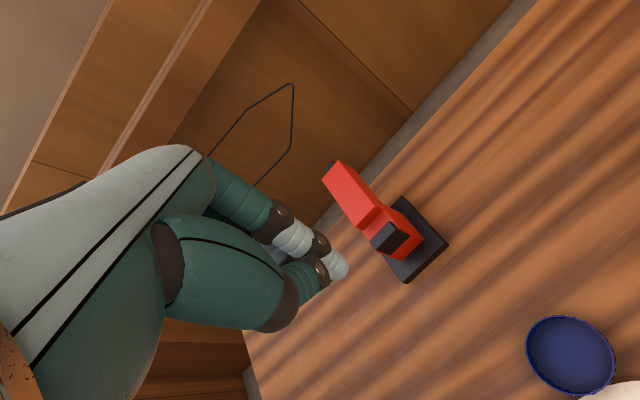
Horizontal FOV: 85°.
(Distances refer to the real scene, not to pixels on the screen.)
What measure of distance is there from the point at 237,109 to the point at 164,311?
1.291 m

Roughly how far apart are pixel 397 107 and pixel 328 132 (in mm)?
350

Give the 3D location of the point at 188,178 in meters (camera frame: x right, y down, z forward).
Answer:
(-0.037, -0.006, 0.098)

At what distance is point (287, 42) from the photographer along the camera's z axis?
1205mm

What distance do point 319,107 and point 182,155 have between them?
1370 mm

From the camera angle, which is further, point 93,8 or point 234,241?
point 93,8

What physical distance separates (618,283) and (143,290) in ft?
1.620

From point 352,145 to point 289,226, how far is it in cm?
153.3

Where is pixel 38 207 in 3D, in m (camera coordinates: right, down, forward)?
(-0.056, 0.001, 0.069)

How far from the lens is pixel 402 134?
5.494ft

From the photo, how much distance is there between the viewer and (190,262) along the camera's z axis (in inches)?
3.00

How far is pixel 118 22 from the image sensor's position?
38.40 inches

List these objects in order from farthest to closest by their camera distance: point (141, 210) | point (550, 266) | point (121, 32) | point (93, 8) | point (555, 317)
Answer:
point (93, 8) → point (121, 32) → point (550, 266) → point (555, 317) → point (141, 210)

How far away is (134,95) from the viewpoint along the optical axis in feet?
3.644

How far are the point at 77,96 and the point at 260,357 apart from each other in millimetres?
934

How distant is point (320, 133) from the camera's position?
4.961ft

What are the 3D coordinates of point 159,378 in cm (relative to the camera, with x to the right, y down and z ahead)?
(-73.0, 81.2, 159.1)

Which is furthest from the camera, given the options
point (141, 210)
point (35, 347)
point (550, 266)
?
point (550, 266)

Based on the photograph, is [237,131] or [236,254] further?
[237,131]

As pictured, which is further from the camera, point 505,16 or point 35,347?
point 505,16

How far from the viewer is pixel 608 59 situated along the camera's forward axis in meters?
0.463

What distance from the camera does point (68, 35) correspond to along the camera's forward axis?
120.3 centimetres

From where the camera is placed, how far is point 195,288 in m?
0.077
